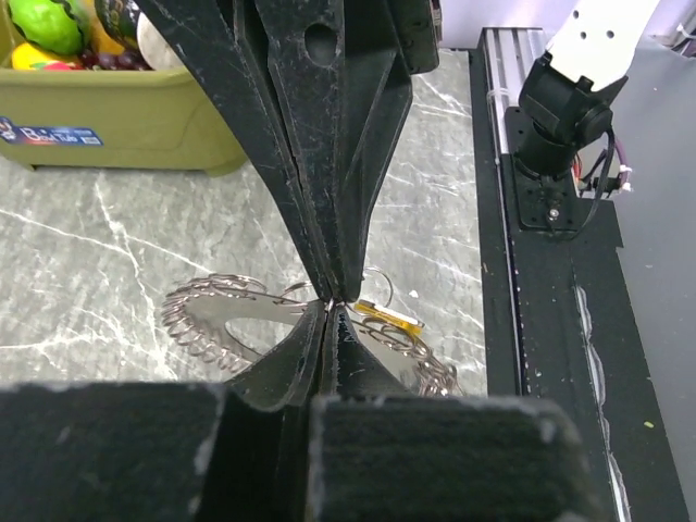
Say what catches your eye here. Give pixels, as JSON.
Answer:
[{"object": "keyring", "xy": [212, 314]}]

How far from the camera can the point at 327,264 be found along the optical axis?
12.9 cm

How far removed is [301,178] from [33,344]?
1.521 ft

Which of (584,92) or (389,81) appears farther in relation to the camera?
(584,92)

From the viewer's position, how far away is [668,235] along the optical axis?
0.478 m

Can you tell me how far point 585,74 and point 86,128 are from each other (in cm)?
51.0

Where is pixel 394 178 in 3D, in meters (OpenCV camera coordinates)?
(0.060, -0.106, 0.534)

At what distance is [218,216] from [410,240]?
0.759 ft

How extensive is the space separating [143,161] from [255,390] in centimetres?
51.6

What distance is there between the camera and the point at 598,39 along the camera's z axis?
0.370 meters

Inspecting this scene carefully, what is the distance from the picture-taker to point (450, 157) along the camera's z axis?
550 mm

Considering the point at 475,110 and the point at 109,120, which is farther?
the point at 475,110

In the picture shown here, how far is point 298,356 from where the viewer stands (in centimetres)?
9.6

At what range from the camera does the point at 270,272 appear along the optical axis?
18.61 inches

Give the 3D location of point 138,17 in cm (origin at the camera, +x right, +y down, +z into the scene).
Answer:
(-22.6, -26.8, 45.8)

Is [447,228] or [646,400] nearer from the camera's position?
[646,400]

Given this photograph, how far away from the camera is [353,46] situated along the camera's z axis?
0.122 metres

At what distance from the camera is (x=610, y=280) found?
0.451 metres
